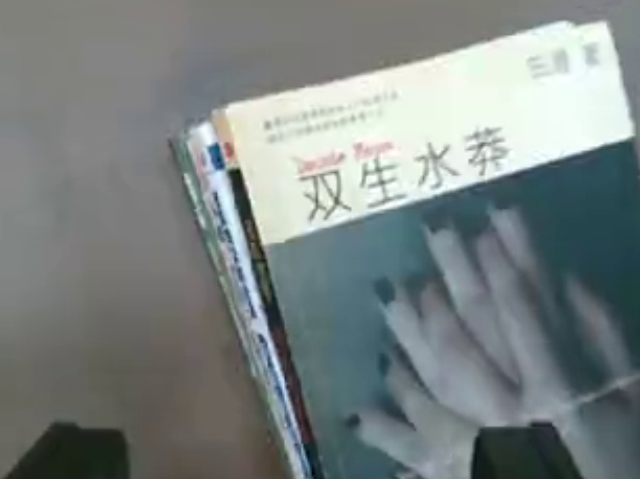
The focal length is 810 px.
**how far away is the surface at [321, 53] from the surface at [379, 132]
Measure in inches.**
2.9 inches.

**What is the distance between the camera and the surface at [379, 132] in inches?**
11.5 inches.

**I want to know how far the surface at [586, 260] is from the surface at [281, 107]. Measure in inches.**
5.4 inches.

